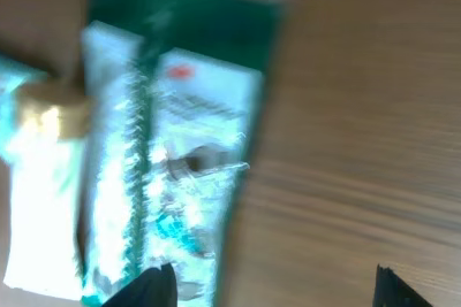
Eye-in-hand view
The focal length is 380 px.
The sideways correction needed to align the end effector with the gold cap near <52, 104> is 14.6 centimetres to the left.
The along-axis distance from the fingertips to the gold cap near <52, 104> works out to 17.1 centimetres.
